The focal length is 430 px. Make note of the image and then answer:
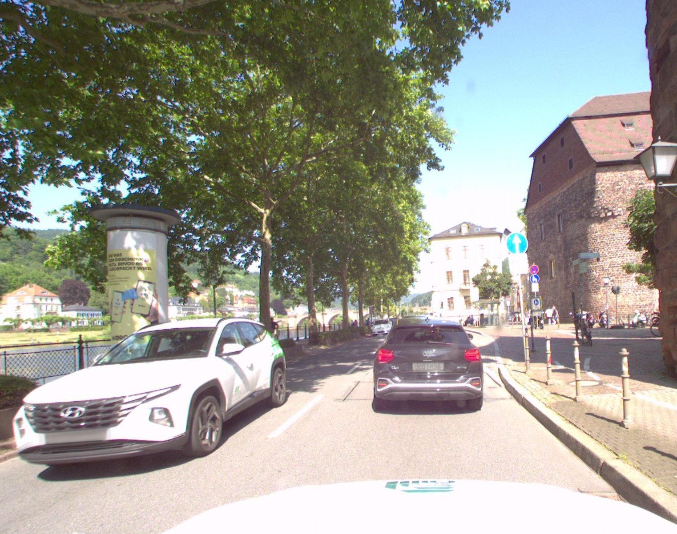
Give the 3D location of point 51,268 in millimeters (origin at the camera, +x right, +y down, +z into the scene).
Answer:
(-12030, 233, 21227)

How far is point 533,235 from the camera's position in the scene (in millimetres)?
50693

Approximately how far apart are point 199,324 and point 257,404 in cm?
169

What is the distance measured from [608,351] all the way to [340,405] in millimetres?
9355

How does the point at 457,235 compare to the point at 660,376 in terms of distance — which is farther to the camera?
the point at 457,235

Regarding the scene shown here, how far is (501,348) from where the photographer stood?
1616 cm

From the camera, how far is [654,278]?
7.06 m

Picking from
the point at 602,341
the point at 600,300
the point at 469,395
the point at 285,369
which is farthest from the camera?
the point at 600,300

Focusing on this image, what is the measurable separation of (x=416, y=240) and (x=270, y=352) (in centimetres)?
3402

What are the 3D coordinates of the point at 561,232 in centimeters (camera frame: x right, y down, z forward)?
(2358, -370, 4284)

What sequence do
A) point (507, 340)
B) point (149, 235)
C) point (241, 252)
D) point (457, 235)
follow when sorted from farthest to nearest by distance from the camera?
point (457, 235), point (241, 252), point (507, 340), point (149, 235)

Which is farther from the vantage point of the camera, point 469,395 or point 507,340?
point 507,340

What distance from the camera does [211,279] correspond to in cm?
2134

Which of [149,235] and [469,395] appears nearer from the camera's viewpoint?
[469,395]

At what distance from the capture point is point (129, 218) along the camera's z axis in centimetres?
1111

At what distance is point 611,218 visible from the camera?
35375 mm

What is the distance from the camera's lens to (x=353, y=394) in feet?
27.1

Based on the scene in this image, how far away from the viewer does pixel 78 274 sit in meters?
21.5

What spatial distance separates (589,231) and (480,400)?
124 ft

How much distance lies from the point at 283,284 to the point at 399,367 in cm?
3657

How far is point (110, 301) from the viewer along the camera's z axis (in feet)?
36.3

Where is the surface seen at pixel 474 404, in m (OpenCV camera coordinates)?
(2.09, 2.07, 6.16)

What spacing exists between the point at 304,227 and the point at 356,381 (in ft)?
47.7
